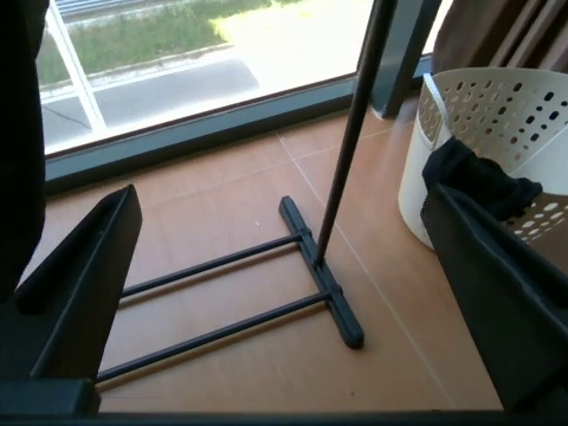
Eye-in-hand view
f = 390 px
Q1. So how far is point (197,245) from point (262,381) in inches? Digits only.
A1. 13.9

Q2. how about point (197,245), is it farther than 30 in from the camera
A2. Yes

Q3. Length of the straight line joining point (258,19) and point (270,128) in inches? Digits only.
A3. 12.0

Q4. Point (256,71) — depth in inches? Digits only.
A4. 43.4

Q5. How far is it from point (283,32) over to point (288,97) in inches? Digits only.
A5. 7.7

Q6. Relative to point (262,381), how far back does point (288,97) sit in inches? Digits only.
A6. 16.4

Q7. What's the z-distance of point (270,128) from the camera in inches? Digits only.
A7. 46.0

